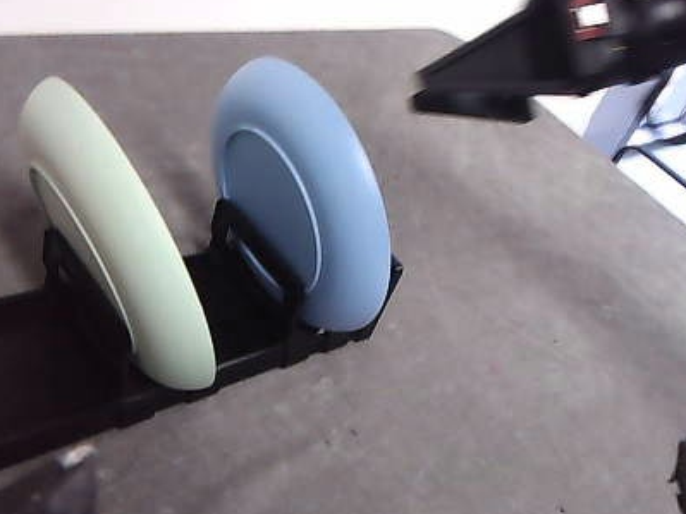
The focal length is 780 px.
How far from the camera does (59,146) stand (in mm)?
401

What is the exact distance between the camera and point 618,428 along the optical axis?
65.6 centimetres

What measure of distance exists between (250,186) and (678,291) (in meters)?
0.54

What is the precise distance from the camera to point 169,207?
0.68 m

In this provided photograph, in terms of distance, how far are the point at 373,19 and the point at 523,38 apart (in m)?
0.75

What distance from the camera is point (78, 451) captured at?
1.573 feet

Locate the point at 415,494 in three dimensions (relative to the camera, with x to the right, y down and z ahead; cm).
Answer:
(5.0, 16.5, 53.5)

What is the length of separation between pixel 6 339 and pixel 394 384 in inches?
10.93

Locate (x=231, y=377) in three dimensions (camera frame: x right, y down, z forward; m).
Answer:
(-0.079, 0.085, 0.553)

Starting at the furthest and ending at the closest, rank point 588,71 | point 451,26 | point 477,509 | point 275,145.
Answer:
point 451,26
point 477,509
point 275,145
point 588,71

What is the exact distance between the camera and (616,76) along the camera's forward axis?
1.308 ft

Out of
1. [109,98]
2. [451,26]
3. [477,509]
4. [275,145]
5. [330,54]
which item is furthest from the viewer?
[451,26]

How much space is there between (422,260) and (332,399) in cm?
21.5

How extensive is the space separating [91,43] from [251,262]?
0.38 meters

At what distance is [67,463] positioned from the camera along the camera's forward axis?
0.12 meters

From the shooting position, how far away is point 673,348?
77.3cm

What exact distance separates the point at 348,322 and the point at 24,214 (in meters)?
0.27

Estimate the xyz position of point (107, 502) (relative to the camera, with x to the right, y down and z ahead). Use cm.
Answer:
(-13.7, 14.4, 46.2)

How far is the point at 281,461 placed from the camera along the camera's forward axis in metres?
0.52

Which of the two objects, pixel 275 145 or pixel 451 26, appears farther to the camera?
pixel 451 26

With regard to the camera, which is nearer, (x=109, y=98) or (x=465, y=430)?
(x=465, y=430)

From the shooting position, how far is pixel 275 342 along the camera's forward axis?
578 mm

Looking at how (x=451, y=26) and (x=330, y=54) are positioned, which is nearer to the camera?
(x=330, y=54)
